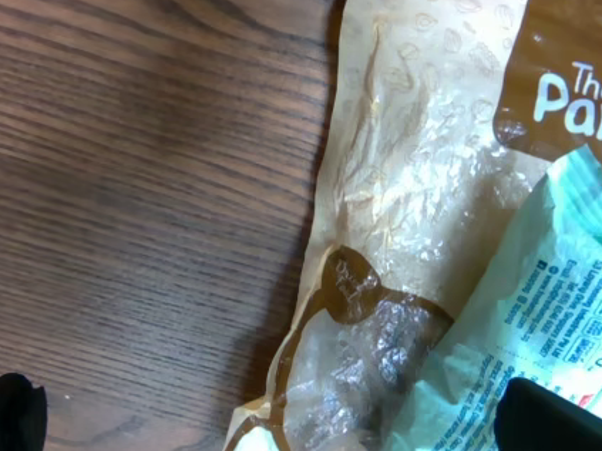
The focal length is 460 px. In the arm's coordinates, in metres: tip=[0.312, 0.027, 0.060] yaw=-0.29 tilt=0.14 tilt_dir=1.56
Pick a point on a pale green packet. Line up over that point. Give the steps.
Pale green packet: pixel (589, 282)
Spot straight below the gripper: (262, 273)
Error right in the image ≈ 0.067 m
Error up in the image ≈ 0.025 m
Image right, in the arm's axes = (cos(yaw), sin(yaw)) = (cos(-0.29), sin(-0.29)) = (0.958, -0.286)
Image up, in the arm's axes = (-sin(yaw), cos(yaw)) = (0.286, 0.958)
Move = error right * image right + error up * image up = 0.067 * (0.958, -0.286) + 0.025 * (0.286, 0.958) = (0.071, 0.005) m
Goal = tip + move = (0.312, 0.027) + (0.071, 0.005) = (0.383, 0.032) m
Distance to move = sqrt(0.071^2 + 0.005^2) = 0.071 m
Lined up before moving (within 0.02 m)? 0.071 >= 0.02, so no
